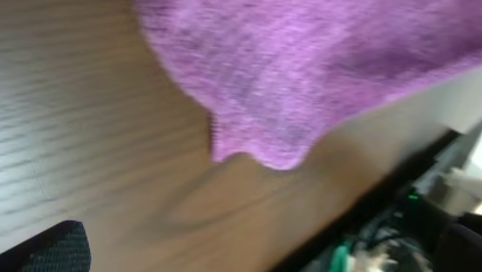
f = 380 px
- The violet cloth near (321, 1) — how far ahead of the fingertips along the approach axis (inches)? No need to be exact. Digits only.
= 6
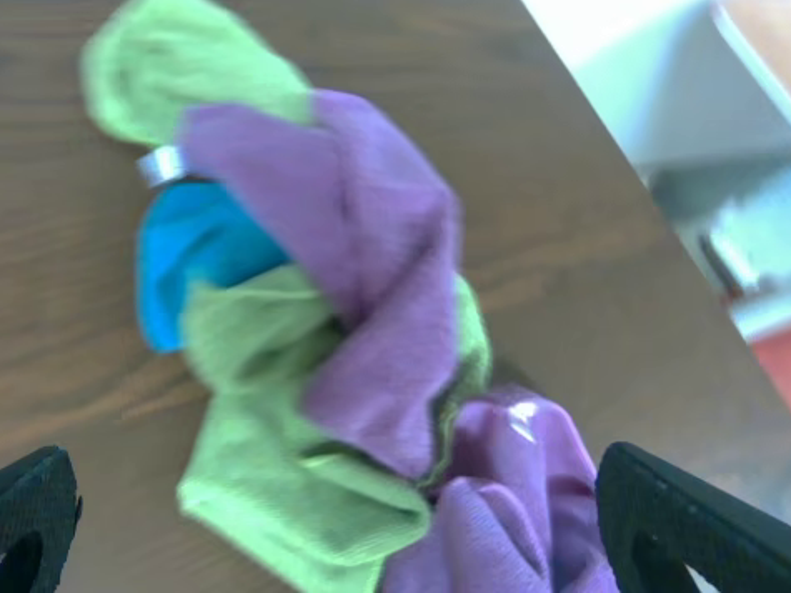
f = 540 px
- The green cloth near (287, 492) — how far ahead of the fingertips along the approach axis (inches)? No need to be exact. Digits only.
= 6
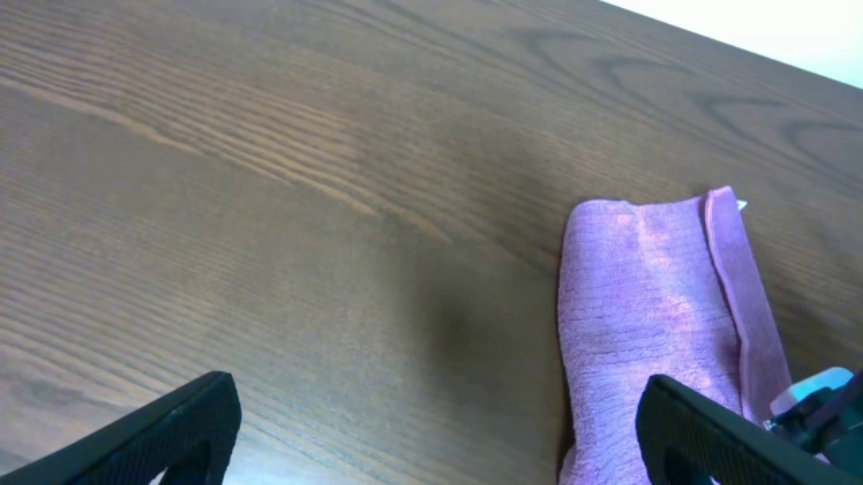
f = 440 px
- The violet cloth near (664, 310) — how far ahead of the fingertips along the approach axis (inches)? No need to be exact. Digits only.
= 9
